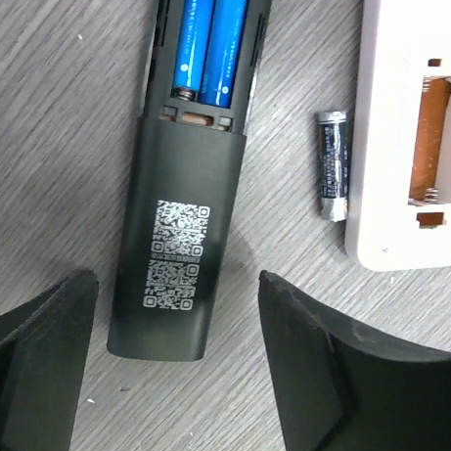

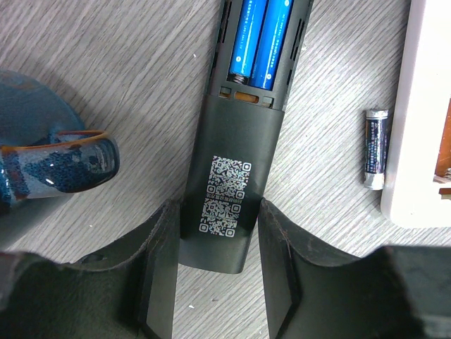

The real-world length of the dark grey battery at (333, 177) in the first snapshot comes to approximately 4.2 centimeters.
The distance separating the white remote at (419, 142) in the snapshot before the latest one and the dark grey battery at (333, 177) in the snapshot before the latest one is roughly 3.7 centimeters.
